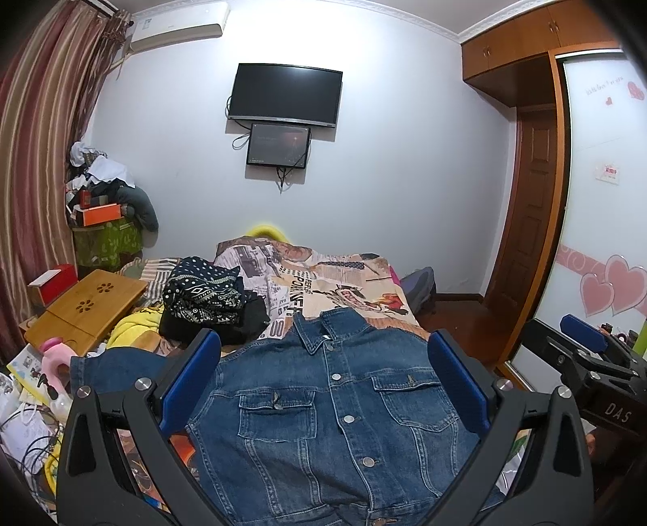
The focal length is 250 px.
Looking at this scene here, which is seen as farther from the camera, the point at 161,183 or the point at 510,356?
the point at 161,183

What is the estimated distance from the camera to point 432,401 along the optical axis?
337 millimetres

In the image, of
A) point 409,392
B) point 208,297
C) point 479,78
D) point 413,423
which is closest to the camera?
point 413,423

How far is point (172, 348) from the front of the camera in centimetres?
52.0

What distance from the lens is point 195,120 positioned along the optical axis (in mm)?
1365

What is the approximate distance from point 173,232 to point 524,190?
292.7 cm

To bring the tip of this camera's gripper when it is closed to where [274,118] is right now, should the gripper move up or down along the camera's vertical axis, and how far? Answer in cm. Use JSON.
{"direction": "up", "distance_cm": 95.1}

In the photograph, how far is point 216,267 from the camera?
27.47 inches

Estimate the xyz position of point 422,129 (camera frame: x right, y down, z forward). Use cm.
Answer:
(74.8, -100.1, 160.6)

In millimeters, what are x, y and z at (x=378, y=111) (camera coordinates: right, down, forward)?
(386, -1067, 1526)

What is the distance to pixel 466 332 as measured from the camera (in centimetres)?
165.0

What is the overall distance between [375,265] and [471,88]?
1.925 metres

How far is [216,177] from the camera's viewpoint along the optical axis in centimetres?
153.3

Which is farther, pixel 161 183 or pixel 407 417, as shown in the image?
pixel 161 183

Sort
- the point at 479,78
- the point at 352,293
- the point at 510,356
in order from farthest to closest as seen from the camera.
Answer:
the point at 479,78 → the point at 510,356 → the point at 352,293

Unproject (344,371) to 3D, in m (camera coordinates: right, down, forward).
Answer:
(0.037, 0.206, 0.432)

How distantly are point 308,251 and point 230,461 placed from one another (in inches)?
36.23

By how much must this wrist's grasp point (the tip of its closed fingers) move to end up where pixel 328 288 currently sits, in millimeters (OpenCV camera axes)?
(17, 67, 775)

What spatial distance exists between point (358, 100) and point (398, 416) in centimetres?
180.6

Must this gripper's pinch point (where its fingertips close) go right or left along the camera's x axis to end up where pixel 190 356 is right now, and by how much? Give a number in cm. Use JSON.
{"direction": "left", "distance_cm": 5.5}

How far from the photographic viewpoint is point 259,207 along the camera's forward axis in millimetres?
1656

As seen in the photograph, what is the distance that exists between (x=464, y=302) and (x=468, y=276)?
25.5 centimetres

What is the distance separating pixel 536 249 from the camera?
148.3 centimetres

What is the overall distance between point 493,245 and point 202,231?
2.587 metres

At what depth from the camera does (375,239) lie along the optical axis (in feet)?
6.092

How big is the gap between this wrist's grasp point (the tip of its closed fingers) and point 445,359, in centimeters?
6.5

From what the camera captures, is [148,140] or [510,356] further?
[148,140]
